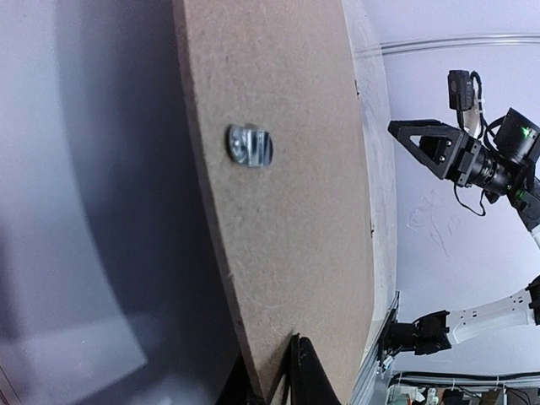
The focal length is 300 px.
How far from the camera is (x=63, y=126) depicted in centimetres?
7.3

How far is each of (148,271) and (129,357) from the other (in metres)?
0.03

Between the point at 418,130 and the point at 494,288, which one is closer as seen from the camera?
the point at 418,130

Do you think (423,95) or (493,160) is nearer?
(493,160)

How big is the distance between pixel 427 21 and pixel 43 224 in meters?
0.90

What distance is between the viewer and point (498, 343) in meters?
0.63

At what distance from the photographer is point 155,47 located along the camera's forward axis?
0.10 metres

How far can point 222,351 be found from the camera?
0.423ft

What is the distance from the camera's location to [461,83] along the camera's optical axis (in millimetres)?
303

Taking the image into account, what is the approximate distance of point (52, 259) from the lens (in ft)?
0.23

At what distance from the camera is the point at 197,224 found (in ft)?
0.40

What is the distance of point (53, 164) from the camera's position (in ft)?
0.23

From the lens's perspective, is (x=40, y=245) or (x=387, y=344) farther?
(x=387, y=344)

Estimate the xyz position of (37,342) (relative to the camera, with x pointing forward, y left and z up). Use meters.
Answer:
(0.061, 0.067, -0.040)

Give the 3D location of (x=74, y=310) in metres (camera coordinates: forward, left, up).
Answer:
(0.073, 0.060, -0.033)

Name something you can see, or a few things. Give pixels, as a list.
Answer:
- metal clip [249,147]

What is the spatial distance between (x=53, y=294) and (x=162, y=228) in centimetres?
4.8

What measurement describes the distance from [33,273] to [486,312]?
684 millimetres
